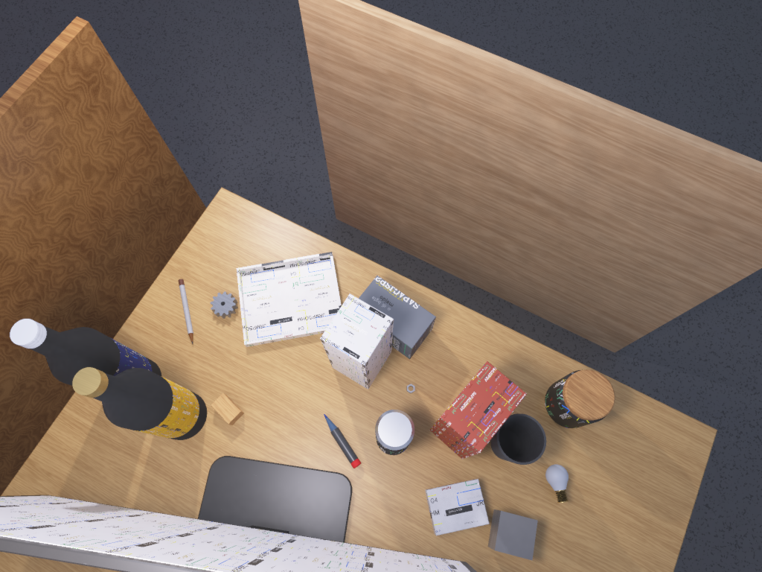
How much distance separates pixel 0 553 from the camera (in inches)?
31.48

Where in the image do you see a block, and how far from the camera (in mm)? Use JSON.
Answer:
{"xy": [227, 409], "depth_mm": 847}

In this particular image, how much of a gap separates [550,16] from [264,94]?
1118 millimetres

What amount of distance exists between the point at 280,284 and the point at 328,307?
3.74 inches

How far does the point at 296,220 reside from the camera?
1.78 metres

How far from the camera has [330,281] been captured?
3.088 ft

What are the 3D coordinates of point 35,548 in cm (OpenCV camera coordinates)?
(-23.7, 18.0, 37.5)

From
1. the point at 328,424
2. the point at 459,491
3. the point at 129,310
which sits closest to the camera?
the point at 459,491

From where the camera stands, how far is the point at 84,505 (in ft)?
2.10

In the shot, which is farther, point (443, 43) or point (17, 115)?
point (443, 43)

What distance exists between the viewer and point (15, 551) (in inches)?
14.75

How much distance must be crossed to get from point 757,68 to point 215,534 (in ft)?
7.70

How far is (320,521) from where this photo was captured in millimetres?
804

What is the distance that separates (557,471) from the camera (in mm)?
807

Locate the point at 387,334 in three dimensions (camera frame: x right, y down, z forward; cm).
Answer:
(0.9, 6.7, 74.8)

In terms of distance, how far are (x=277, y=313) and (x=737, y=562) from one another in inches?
55.03

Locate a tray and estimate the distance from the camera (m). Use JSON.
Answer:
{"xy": [288, 298], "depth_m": 0.931}

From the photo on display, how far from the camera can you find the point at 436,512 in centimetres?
79.1

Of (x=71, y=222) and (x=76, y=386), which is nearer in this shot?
(x=76, y=386)
